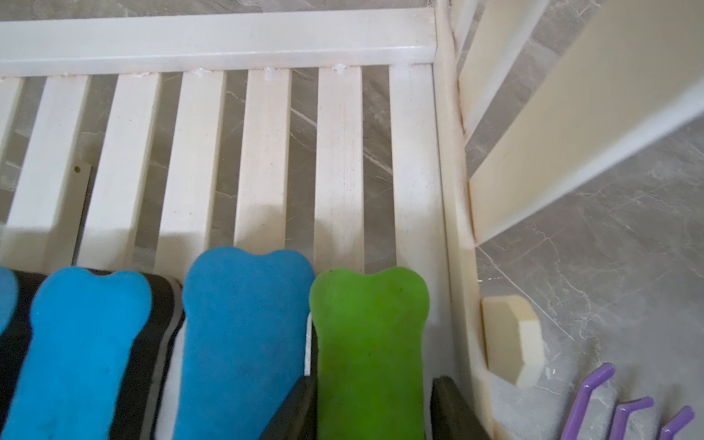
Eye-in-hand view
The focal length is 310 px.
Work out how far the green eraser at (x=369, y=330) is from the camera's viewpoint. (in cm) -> 9.3 cm.
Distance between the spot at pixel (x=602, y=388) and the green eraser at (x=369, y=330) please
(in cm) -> 23.6 cm.
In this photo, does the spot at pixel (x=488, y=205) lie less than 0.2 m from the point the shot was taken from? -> Yes.
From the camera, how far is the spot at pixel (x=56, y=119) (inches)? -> 5.7 in.
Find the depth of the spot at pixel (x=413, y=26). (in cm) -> 13.5 cm.
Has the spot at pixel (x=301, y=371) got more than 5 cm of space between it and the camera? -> Yes.
